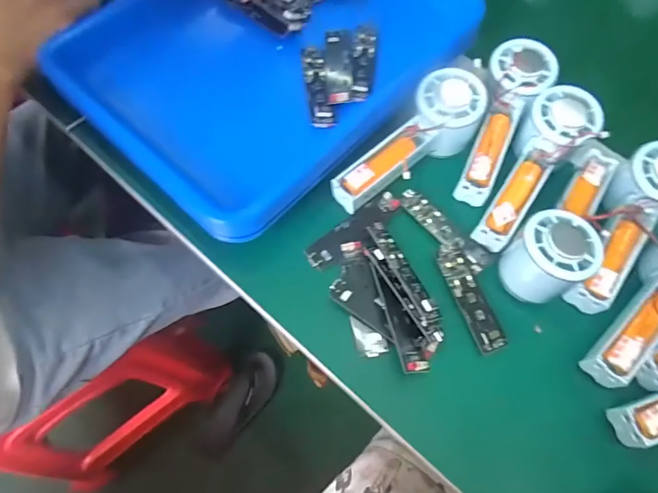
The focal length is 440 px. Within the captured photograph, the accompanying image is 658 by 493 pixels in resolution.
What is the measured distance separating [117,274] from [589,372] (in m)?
0.491

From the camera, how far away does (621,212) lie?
34.2cm

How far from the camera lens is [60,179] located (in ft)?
2.077

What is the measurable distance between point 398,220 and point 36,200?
511mm

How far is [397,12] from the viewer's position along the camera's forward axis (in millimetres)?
423

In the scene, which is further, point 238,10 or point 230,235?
point 238,10

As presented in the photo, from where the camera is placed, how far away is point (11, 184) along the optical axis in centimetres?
59.1

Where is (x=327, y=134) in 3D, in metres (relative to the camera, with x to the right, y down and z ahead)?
(0.000, -0.095, 0.371)

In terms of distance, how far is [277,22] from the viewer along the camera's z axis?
40.8 cm

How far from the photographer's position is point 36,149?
1.995 ft

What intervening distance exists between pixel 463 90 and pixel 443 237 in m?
0.125

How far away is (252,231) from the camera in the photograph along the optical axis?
339 mm

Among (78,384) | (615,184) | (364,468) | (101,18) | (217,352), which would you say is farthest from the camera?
(217,352)

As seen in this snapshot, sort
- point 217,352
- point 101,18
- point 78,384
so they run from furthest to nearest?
1. point 217,352
2. point 78,384
3. point 101,18

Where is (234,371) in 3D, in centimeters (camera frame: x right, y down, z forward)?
(-20.8, 27.7, 98.3)

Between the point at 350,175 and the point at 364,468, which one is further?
the point at 364,468

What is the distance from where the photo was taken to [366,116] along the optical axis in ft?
1.240

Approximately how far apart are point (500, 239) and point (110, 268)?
43.0cm

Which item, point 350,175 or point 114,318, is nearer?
point 350,175

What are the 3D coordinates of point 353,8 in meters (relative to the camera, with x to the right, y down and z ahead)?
(0.026, -0.235, 0.430)

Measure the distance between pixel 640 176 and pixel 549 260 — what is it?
0.119 m

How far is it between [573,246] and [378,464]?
0.317m

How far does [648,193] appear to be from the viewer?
1.093ft
